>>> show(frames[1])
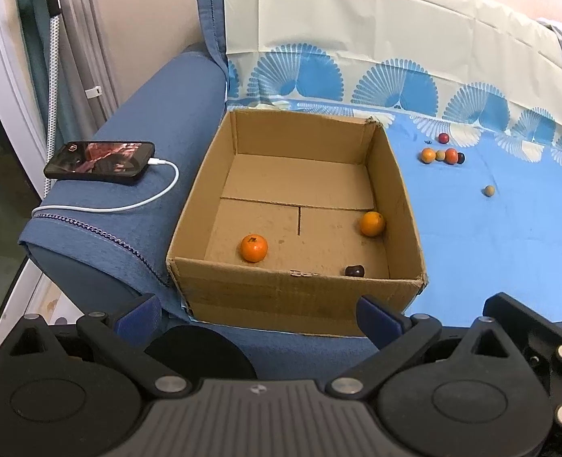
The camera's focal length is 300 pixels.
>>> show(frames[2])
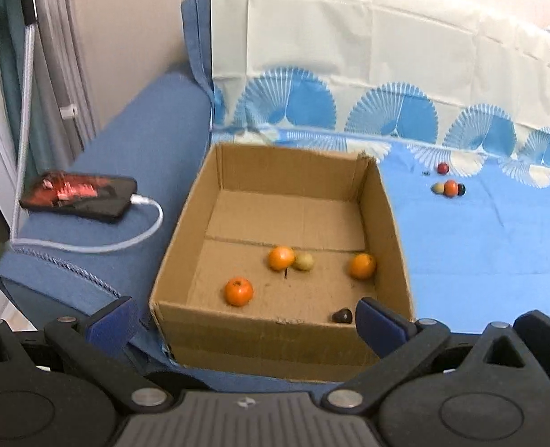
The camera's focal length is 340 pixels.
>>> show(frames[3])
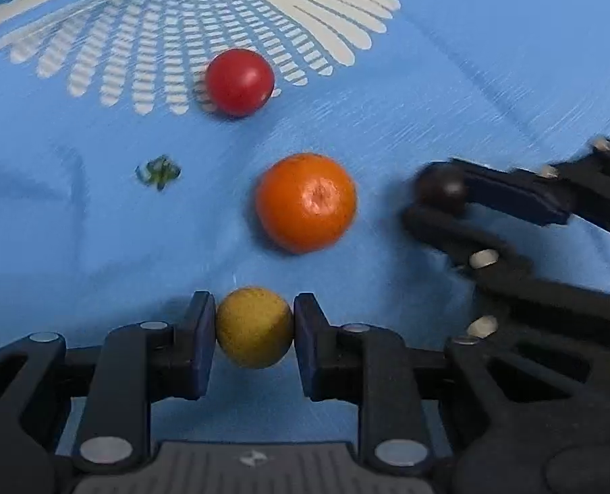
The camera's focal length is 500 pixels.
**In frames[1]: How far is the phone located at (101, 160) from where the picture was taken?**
345 mm

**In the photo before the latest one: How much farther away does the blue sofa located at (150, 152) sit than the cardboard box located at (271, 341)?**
169 mm

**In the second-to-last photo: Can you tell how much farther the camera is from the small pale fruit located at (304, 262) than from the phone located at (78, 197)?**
122 mm

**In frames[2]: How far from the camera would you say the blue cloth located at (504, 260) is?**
559 mm

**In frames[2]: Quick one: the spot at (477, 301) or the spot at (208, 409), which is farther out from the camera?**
The spot at (477, 301)

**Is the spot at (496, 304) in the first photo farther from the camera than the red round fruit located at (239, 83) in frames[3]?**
Nope

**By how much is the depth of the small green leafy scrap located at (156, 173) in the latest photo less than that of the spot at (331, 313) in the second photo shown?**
238 mm

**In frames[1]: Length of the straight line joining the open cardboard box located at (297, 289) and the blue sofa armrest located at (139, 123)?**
372 mm

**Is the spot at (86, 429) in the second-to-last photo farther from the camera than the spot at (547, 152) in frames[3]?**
Nope

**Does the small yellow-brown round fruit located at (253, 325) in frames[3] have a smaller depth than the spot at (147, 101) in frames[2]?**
Yep

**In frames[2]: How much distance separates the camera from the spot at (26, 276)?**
287 mm

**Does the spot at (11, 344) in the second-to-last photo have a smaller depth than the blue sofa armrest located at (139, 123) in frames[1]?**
Yep

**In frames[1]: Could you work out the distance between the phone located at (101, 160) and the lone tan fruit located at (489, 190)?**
769 mm

